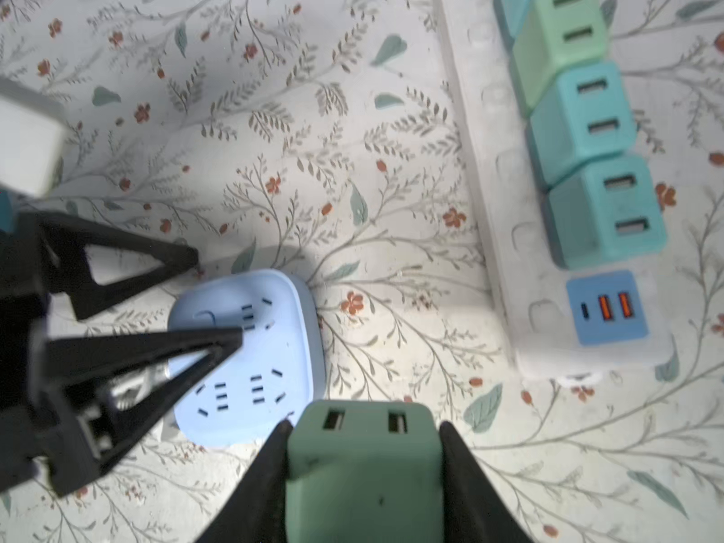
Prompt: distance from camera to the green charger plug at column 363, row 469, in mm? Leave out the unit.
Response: 77

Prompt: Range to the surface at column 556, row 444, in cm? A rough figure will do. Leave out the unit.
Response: 19

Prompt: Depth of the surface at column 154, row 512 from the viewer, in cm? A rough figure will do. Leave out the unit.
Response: 23

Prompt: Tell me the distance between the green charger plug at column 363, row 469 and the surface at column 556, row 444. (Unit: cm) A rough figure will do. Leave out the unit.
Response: 17

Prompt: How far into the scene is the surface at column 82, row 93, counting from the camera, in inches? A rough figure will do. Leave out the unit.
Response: 11

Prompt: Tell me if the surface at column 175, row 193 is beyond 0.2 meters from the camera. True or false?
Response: true

